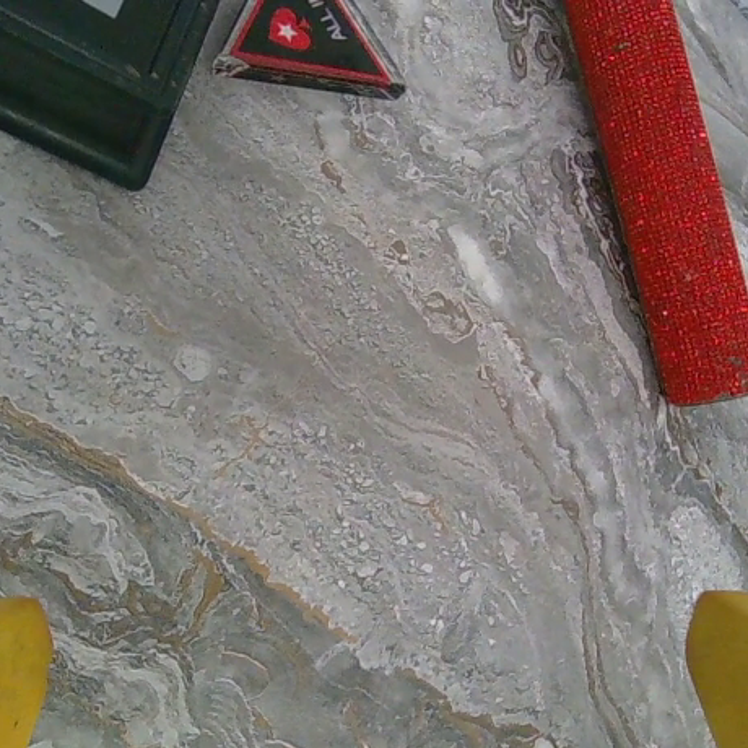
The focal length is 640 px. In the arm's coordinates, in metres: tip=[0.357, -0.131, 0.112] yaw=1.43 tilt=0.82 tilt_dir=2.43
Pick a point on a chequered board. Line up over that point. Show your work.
Chequered board: at (25, 67)
Going straight down, the gripper lands at: (193, 585)
Error right in the image: about -0.054 m
Error up in the image: about 0.120 m
Image right, in the arm's axes = (cos(yaw), sin(yaw)) = (cos(1.43), sin(1.43)) = (0.140, 0.990)
Image up, in the arm's axes = (-sin(yaw), cos(yaw)) = (-0.990, 0.140)
Move = error right * image right + error up * image up = -0.054 * (0.140, 0.990) + 0.120 * (-0.990, 0.140) = (-0.126, -0.037) m
Goal = tip + move = (0.357, -0.131) + (-0.126, -0.037) = (0.231, -0.168) m
Length of the move = sqrt((-0.126)^2 + (-0.037)^2) = 0.131 m
Lined up before the move (within 0.02 m)? 0.131 >= 0.02, so no
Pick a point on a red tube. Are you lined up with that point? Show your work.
Red tube: at (657, 195)
Going straight down, the gripper lands at: (193, 585)
Error right in the image: about 0.168 m
Error up in the image: about 0.144 m
Image right, in the arm's axes = (cos(yaw), sin(yaw)) = (cos(1.43), sin(1.43)) = (0.140, 0.990)
Image up, in the arm's axes = (-sin(yaw), cos(yaw)) = (-0.990, 0.140)
Move = error right * image right + error up * image up = 0.168 * (0.140, 0.990) + 0.144 * (-0.990, 0.140) = (-0.119, 0.186) m
Goal = tip + move = (0.357, -0.131) + (-0.119, 0.186) = (0.238, 0.055) m
Length of the move = sqrt((-0.119)^2 + 0.186^2) = 0.221 m
Lined up (within 0.02 m)? 0.221 >= 0.02, so no
